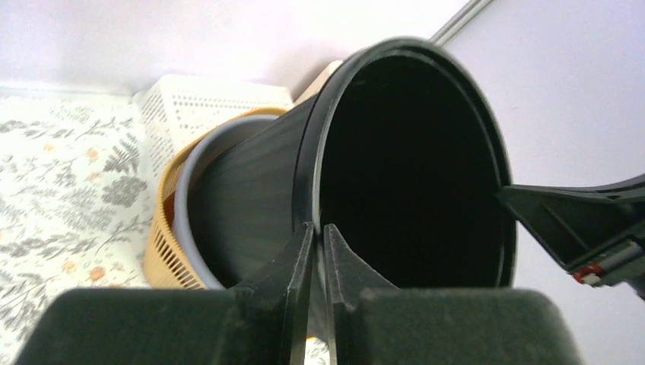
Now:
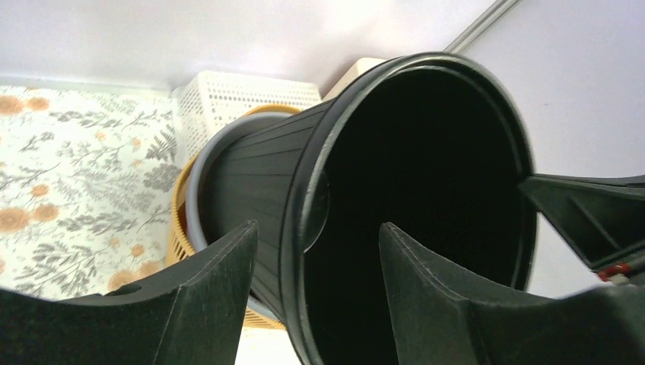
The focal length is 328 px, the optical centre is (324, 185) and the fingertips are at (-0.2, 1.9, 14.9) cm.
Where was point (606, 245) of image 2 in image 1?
[578, 248]
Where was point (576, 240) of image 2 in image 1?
[550, 244]
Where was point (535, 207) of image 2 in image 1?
[512, 214]
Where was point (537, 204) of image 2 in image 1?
[513, 210]
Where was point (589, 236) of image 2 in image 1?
[562, 240]
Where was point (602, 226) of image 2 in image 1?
[572, 230]
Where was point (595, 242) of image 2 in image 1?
[568, 245]
